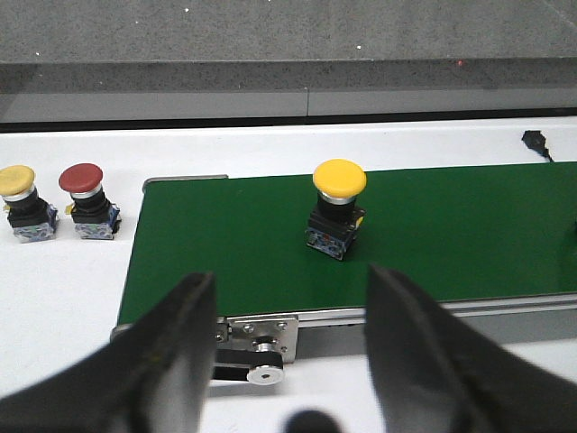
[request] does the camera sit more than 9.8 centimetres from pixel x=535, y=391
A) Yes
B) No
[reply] B
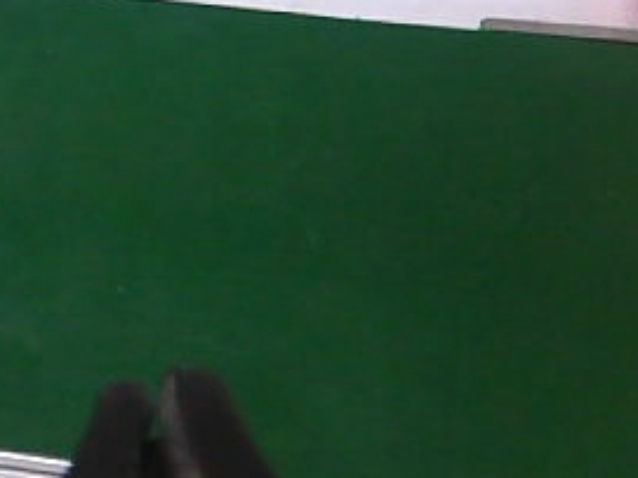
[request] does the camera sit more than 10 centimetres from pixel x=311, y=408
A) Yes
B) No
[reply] A
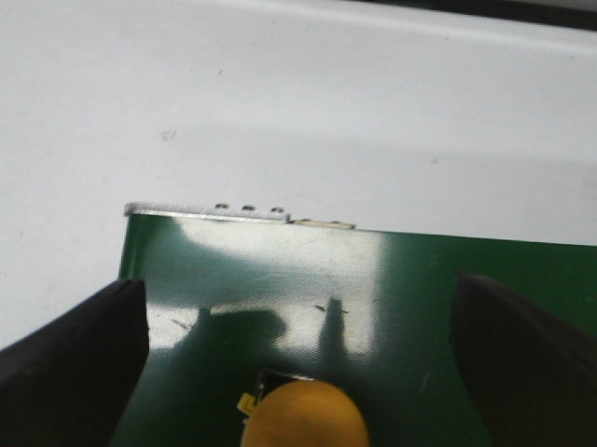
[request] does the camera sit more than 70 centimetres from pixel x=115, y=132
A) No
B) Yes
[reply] A
